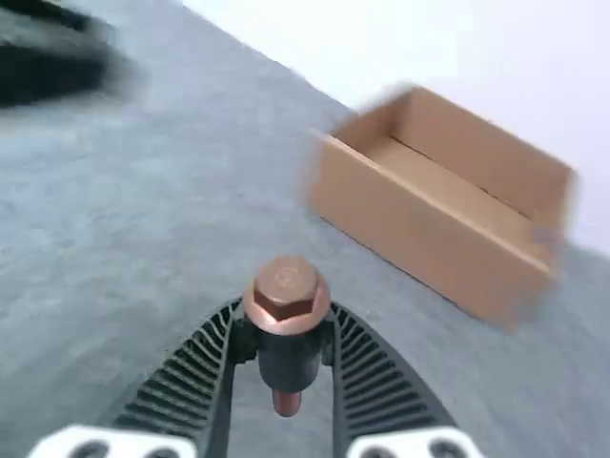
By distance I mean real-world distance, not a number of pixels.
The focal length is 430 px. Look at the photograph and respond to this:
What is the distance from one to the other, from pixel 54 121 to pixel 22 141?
0.114 ft

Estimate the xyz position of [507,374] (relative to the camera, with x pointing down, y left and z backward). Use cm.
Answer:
(10.1, -13.5, -30.2)

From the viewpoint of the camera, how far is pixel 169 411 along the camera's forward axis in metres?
0.082

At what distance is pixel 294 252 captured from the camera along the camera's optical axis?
0.324 meters

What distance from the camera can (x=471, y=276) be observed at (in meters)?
0.313

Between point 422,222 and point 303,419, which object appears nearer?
point 303,419

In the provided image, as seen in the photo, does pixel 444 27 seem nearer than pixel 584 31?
No

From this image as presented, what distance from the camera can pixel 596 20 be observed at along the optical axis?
0.372 m

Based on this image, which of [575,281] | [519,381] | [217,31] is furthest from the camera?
[217,31]

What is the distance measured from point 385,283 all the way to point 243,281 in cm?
11.0

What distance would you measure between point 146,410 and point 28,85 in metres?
0.064

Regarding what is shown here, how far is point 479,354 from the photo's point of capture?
0.307 m

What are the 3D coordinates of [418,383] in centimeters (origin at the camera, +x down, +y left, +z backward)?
(3.2, -2.2, -9.1)

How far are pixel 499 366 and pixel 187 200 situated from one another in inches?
10.15

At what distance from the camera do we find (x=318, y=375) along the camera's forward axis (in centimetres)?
25.9

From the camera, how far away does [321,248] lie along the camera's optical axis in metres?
0.335

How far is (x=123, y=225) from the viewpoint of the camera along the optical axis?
29.3cm

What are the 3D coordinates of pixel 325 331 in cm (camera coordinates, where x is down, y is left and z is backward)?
(2.8, -0.3, -11.7)

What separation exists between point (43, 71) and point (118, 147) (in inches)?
11.26

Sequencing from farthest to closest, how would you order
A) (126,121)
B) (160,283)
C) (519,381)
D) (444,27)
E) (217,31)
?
1. (217,31)
2. (444,27)
3. (126,121)
4. (519,381)
5. (160,283)

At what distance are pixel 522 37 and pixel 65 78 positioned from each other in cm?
43.3

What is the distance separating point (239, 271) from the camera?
11.64 inches

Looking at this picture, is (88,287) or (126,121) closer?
(88,287)
